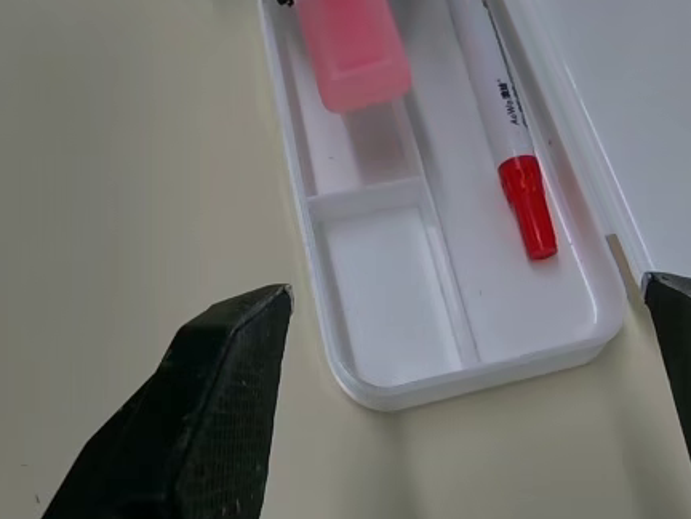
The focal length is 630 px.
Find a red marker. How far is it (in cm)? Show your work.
Position in the image: (496, 100)
Edges: (480, 108), (517, 97)
Size in the image = sqrt((517 - 480)^2 + (108 - 97)^2) = 39 px
Physical size ≈ 1.3 cm
Depth = focal length * physical size / size in the image = 630 * 1.3 / 39 = 21.0 cm
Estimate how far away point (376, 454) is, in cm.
17.2
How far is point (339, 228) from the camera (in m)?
0.20
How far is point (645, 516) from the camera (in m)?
0.17
